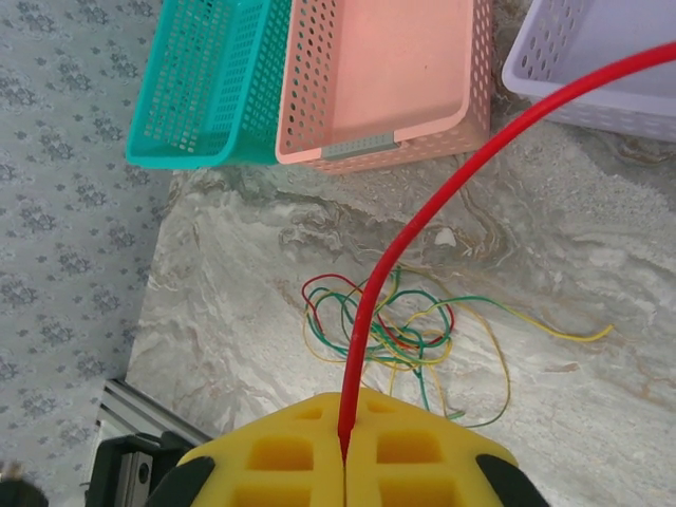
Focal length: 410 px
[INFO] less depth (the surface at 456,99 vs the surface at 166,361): The surface at 456,99
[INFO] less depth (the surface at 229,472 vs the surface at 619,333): The surface at 229,472
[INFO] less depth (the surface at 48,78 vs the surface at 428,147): The surface at 428,147
